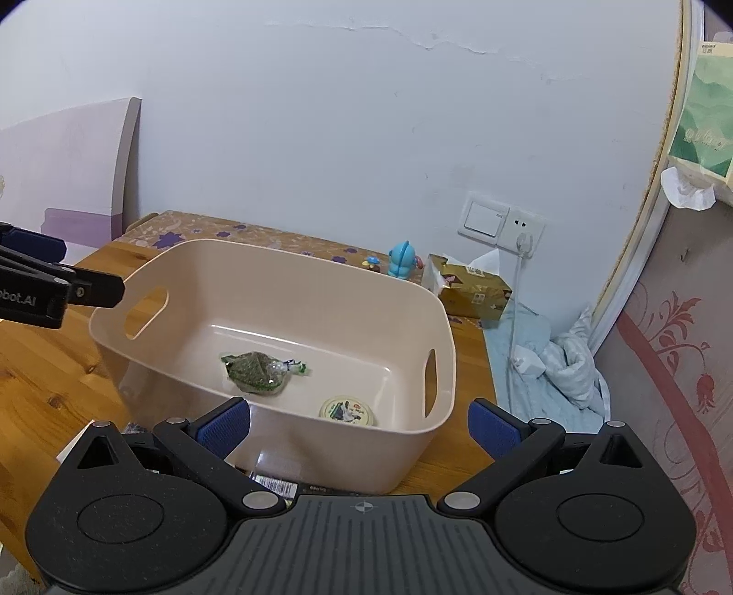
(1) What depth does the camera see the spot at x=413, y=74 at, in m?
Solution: 0.507 m
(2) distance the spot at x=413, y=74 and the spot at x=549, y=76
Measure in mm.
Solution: 267 mm
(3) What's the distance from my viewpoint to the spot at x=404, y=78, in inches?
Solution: 20.2 in
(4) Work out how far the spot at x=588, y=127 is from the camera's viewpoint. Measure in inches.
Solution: 19.2 in
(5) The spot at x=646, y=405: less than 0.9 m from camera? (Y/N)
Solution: Y
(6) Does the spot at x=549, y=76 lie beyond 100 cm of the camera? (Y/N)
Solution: N
